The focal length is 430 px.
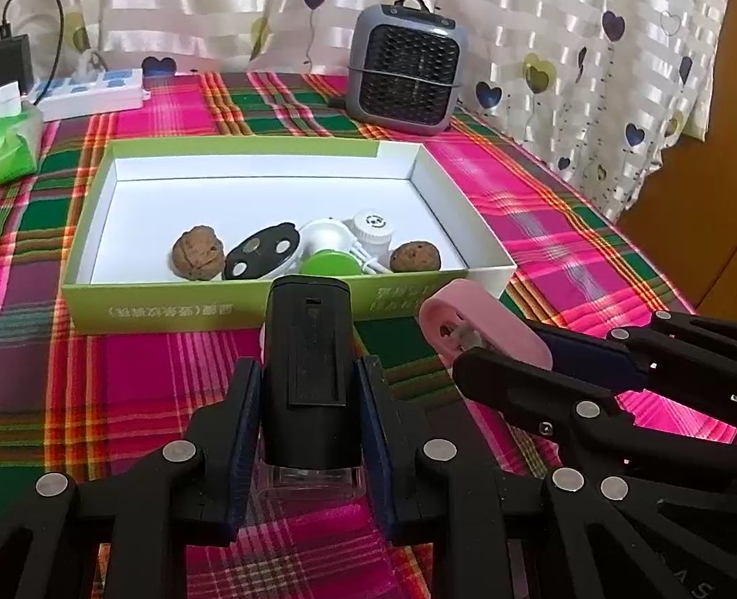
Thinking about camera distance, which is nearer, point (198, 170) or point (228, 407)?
point (228, 407)

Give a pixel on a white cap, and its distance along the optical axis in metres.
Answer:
[371,228], 0.260 metres

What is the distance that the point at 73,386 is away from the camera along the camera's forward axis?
15.8 cm

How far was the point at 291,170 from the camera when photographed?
308 mm

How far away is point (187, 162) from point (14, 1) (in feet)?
1.171

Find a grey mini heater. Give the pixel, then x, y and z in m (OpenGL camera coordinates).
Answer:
(404, 71), at (0.042, 0.226, -0.384)

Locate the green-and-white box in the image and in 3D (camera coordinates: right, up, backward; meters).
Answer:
(266, 161), at (-0.074, 0.102, -0.296)

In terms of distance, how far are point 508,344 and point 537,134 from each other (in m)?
0.750

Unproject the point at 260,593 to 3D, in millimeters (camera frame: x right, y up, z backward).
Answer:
(-34, -109, -126)

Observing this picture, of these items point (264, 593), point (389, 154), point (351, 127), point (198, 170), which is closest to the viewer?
point (264, 593)

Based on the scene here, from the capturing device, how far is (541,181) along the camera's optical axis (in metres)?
0.433

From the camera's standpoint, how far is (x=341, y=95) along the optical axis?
1.586ft

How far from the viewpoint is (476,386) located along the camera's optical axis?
131 millimetres

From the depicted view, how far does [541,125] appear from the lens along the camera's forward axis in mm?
724

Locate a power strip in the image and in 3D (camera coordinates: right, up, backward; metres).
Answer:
(93, 95), at (-0.276, 0.205, -0.330)

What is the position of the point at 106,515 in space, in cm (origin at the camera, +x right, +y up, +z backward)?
(-4.5, -4.1, -6.0)

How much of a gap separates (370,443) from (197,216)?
0.217 metres

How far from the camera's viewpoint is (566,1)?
0.542m

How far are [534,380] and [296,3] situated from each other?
51.6 cm

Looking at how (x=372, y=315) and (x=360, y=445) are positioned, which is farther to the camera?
(x=372, y=315)

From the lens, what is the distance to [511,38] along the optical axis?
0.555 m
